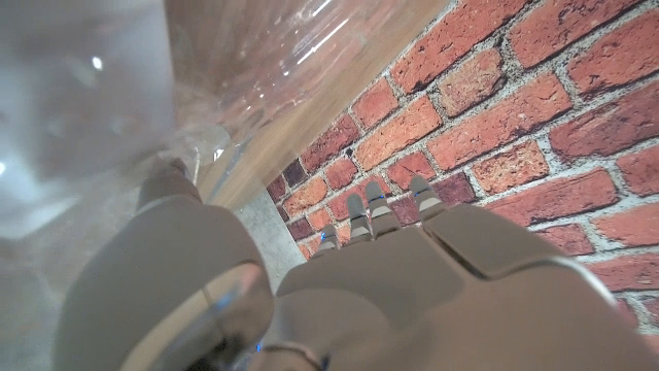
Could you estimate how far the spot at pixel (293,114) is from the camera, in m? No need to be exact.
About 0.32 m
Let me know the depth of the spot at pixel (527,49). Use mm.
About 303 mm
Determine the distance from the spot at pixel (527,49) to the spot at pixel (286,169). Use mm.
About 534 mm
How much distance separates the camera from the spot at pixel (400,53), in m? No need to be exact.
About 0.39 m
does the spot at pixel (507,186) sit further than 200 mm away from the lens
Yes
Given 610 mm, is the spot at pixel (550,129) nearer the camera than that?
Yes
